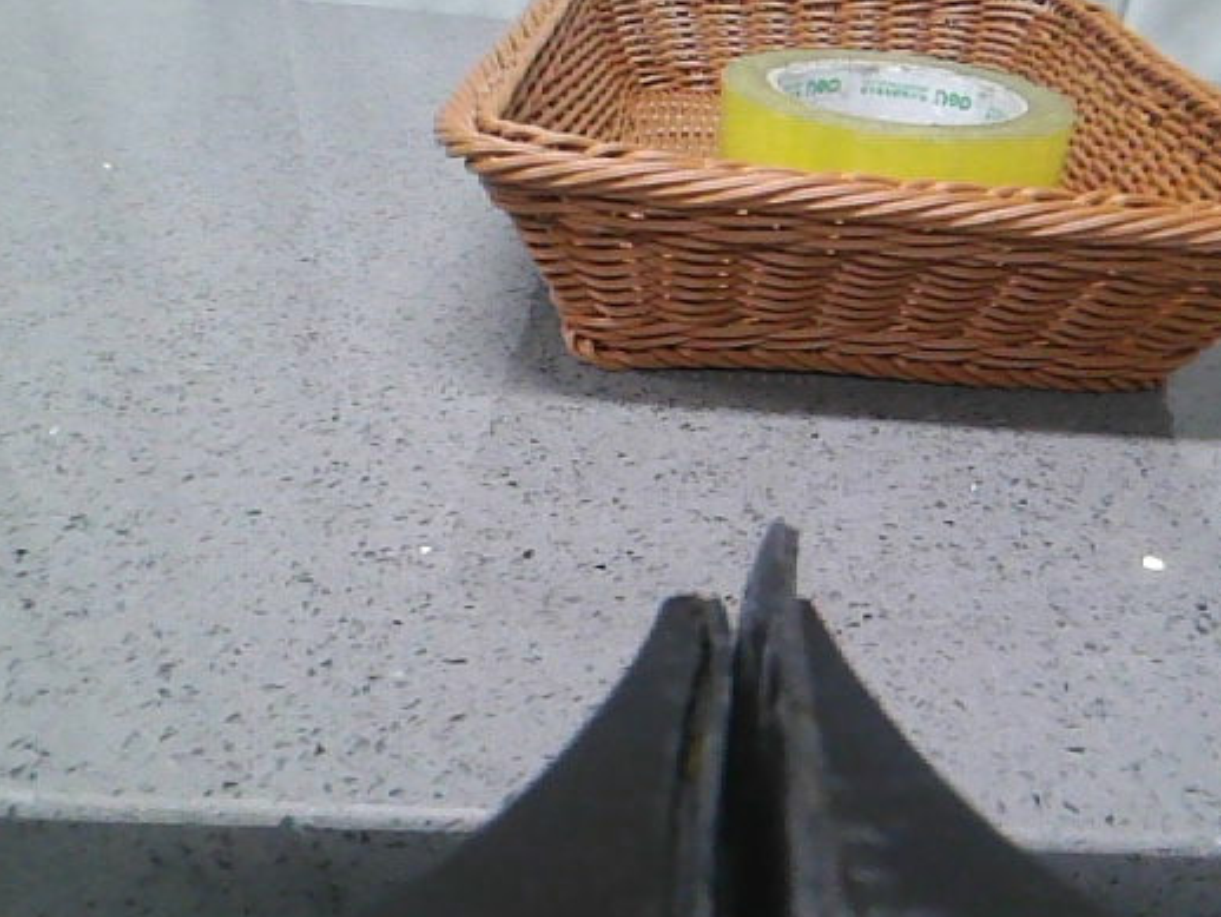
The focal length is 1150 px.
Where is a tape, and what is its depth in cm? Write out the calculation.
Location: (807, 109)
Endpoints: (723, 101), (1070, 130)
Size in pixels = √((1070 - 723)² + (130 - 101)²) = 348 px
Real size ≈ 10.3 cm
Depth = focal length · real size / size in pixels = 1150 · 10.3 / 348 = 34.0 cm
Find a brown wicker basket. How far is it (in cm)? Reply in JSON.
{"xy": [682, 258], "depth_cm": 28.1}
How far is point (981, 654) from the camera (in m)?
0.227
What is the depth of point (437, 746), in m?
0.194
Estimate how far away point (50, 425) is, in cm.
26.9
